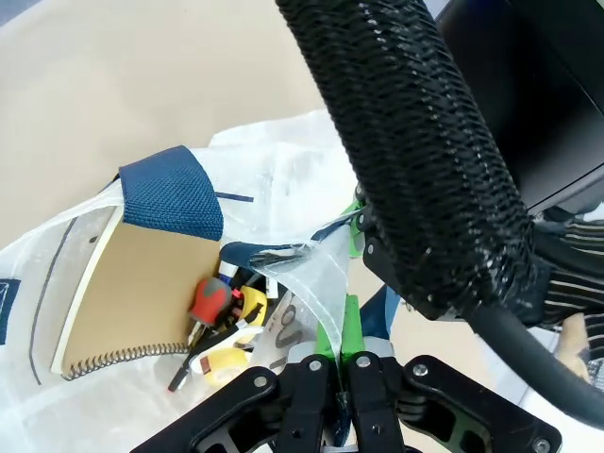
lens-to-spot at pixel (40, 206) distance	0.292 m
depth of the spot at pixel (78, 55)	0.312 m
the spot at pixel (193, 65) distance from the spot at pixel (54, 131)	0.181 m
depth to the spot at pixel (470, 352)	0.485 m
